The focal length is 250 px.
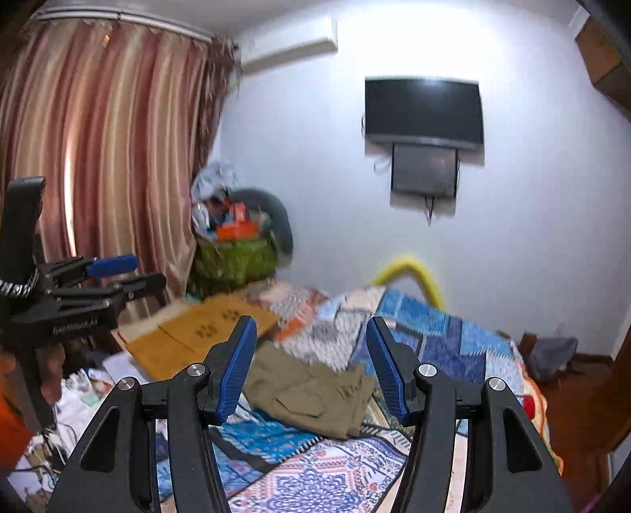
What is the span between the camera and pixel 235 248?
1534 mm

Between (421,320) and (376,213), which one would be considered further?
(376,213)

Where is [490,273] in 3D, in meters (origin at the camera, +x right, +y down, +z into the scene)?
(1.088, 0.097, 1.263)

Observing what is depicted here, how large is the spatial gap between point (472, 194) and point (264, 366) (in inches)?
55.01

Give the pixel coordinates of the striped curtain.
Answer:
[97,157]

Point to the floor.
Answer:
(576, 404)

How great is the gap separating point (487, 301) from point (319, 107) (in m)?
1.725

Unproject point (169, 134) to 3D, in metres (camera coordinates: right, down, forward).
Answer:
(-1.078, -0.916, 1.454)

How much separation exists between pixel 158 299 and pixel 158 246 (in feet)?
1.179

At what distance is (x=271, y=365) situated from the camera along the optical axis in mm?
579

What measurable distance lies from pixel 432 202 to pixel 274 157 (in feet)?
3.891

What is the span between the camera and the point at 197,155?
177.9cm

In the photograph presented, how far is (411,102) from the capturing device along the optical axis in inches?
46.81

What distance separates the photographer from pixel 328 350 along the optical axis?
68.7 cm

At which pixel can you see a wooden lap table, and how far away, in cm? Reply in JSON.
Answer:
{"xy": [201, 337], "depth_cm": 74.0}

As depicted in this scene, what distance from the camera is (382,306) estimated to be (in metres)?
0.808

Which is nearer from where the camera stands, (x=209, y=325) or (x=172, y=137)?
(x=209, y=325)

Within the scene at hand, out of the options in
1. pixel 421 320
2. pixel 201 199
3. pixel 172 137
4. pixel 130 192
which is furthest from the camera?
pixel 201 199

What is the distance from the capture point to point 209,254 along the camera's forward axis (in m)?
1.633

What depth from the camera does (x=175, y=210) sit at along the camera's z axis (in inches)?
62.52
